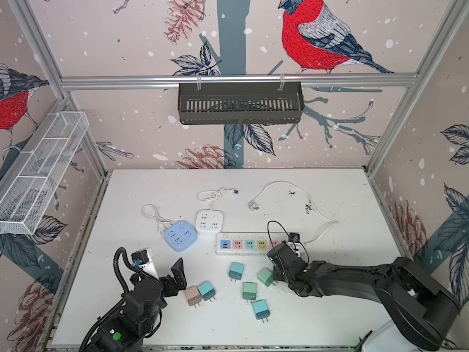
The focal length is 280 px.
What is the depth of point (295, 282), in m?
0.703
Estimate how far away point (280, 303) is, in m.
0.874
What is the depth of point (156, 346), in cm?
81.7
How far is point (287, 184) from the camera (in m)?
1.160
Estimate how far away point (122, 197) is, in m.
1.150
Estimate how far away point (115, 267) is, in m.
0.561
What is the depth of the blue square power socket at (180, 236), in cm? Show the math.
Real size ≈ 10.4 cm
Edges: (170, 247), (191, 226)
Size in the image = √((191 - 170)² + (247 - 226)²) = 30 px
Distance = focal length × real size / size in the image = 280 × 10.4 / 30 = 97.1 cm
